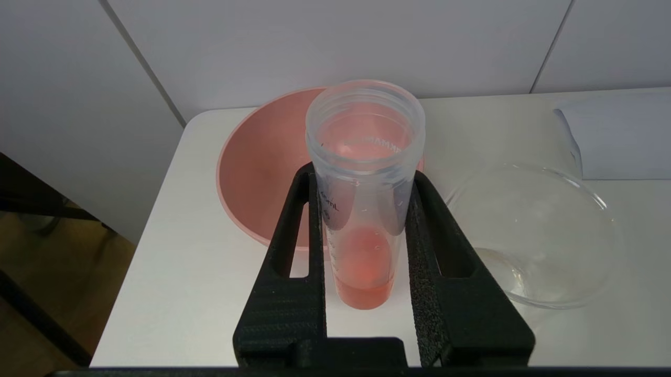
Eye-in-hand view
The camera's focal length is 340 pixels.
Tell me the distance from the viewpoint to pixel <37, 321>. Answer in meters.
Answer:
0.751 m
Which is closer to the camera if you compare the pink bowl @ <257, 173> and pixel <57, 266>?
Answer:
the pink bowl @ <257, 173>
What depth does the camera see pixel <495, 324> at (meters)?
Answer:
0.066 m
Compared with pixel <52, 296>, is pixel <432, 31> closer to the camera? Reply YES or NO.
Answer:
YES
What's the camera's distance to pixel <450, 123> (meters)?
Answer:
0.348 m
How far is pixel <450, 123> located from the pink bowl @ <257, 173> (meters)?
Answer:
0.202 m
